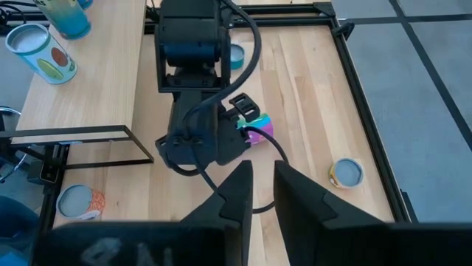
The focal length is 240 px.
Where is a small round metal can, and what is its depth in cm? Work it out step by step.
Location: (346, 174)
Edge pixels: (329, 173), (362, 173)
Size in pixels = 362 - 329 = 33 px
True size ≈ 7.1 cm
Distance = focal length * true size / size in pixels = 240 * 7.1 / 33 = 51.6 cm
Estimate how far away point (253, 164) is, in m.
0.552
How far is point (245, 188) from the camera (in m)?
0.077
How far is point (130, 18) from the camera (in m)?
0.525
